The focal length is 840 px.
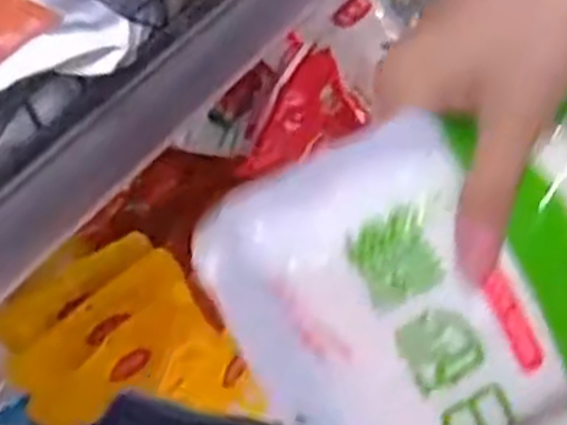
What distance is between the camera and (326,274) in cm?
28.2

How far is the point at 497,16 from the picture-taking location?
29.3cm

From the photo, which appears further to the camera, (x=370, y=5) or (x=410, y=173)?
(x=370, y=5)

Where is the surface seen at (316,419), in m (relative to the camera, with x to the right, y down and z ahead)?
(0.012, 0.074, 0.296)

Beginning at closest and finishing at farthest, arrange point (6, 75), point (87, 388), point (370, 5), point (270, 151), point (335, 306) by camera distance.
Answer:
point (335, 306), point (6, 75), point (87, 388), point (270, 151), point (370, 5)

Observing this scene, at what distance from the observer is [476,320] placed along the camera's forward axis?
285mm

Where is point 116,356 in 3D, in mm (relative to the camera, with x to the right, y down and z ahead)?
(-121, 108, 652)

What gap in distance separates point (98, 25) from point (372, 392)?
0.25 meters

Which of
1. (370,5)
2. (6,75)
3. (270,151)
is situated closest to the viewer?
(6,75)

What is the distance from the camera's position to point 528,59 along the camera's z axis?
11.37 inches

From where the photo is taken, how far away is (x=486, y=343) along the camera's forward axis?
0.29m

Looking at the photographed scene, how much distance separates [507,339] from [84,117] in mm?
270

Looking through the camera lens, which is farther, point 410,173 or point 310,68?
point 310,68

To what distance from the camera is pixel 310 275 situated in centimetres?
28.1

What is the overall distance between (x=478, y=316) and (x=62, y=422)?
0.43m

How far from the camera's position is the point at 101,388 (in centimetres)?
64.3

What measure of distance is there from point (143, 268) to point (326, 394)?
414 mm

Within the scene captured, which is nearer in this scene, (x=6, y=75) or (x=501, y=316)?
(x=501, y=316)

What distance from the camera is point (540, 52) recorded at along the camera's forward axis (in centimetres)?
28.8

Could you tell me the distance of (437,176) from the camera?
0.934 feet

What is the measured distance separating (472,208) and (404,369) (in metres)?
0.06

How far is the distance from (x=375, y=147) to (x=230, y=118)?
0.50m

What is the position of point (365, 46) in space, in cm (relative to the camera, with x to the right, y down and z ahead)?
(9.2, -17.9, 93.0)
